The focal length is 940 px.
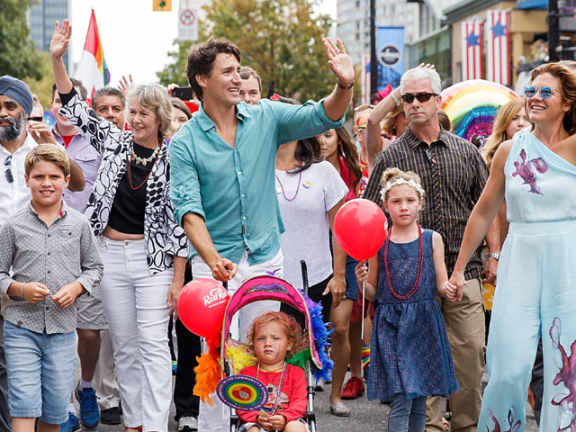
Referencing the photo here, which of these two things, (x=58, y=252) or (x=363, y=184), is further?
(x=363, y=184)

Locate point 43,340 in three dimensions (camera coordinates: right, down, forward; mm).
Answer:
(-1486, 758, 5736)

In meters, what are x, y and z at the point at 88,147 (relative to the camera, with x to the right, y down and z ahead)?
(-1.63, -0.56, 7.71)

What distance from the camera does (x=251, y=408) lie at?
196 inches

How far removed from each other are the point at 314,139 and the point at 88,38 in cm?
483

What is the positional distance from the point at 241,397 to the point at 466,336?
2.02m

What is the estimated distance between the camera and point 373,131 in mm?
7593

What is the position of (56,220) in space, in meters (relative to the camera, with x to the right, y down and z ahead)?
(-1.44, 0.03, 5.86)

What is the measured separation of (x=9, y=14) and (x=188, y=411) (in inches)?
1657

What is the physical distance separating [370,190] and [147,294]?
5.62ft

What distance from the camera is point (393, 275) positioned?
242 inches

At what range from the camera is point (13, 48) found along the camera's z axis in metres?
45.2

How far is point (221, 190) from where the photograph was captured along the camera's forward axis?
17.3ft

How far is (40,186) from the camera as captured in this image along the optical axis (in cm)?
580

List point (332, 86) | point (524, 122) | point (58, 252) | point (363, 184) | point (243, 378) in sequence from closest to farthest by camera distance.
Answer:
1. point (243, 378)
2. point (58, 252)
3. point (524, 122)
4. point (363, 184)
5. point (332, 86)

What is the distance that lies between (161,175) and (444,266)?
2009 mm

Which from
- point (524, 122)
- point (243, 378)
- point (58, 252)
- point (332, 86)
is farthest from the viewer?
point (332, 86)

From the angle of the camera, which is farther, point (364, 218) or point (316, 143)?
point (316, 143)

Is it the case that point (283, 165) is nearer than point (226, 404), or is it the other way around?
point (226, 404)

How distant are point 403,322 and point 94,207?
2.24 meters

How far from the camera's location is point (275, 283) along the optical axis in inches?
206

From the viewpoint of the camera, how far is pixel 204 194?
5.34 metres

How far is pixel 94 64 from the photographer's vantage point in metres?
11.4
